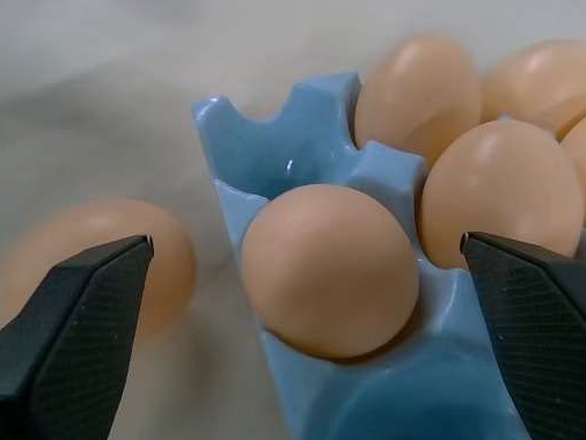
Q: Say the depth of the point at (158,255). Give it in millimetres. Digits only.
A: 112
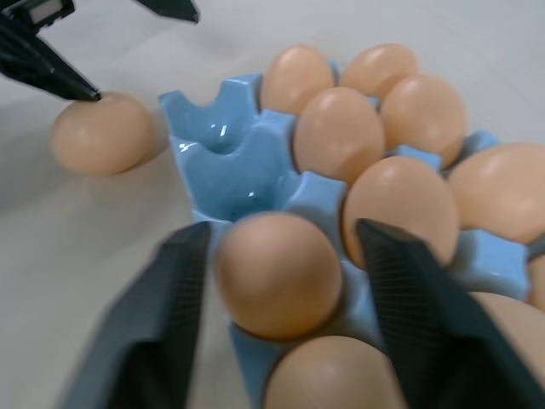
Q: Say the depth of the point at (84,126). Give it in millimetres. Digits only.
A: 160
